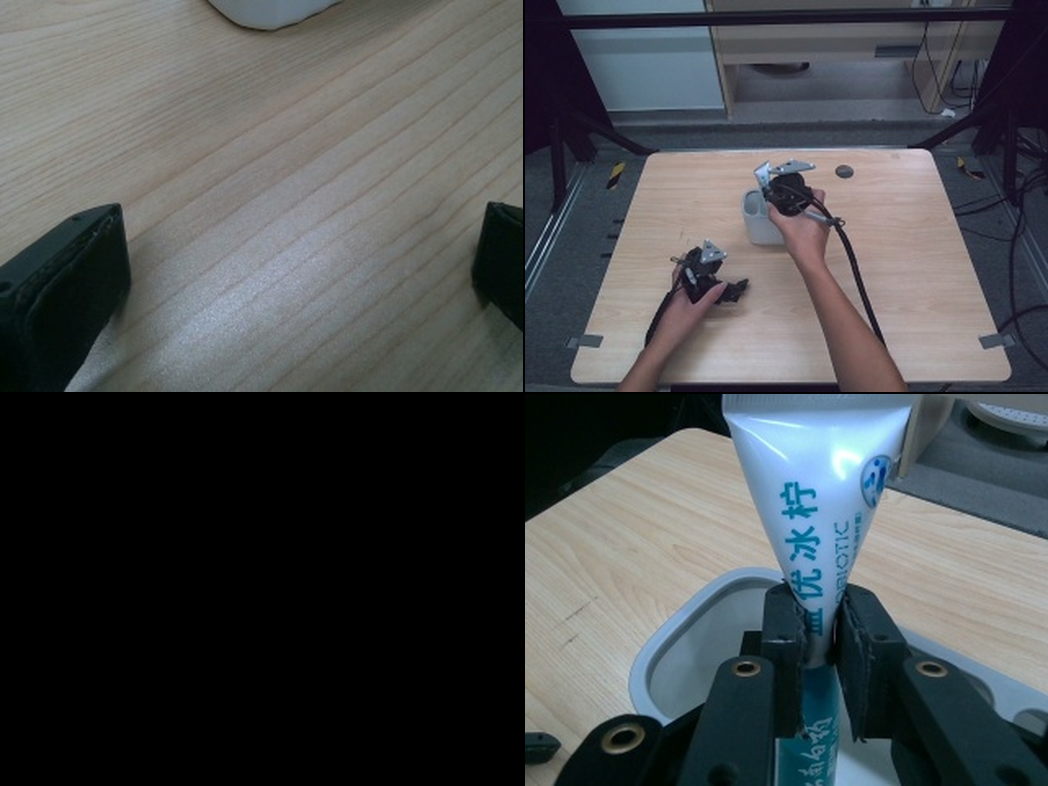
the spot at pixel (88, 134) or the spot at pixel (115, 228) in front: the spot at pixel (115, 228)
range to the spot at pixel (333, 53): 134 millimeters
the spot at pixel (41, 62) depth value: 134 millimeters
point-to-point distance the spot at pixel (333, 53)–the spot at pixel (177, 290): 102 millimeters
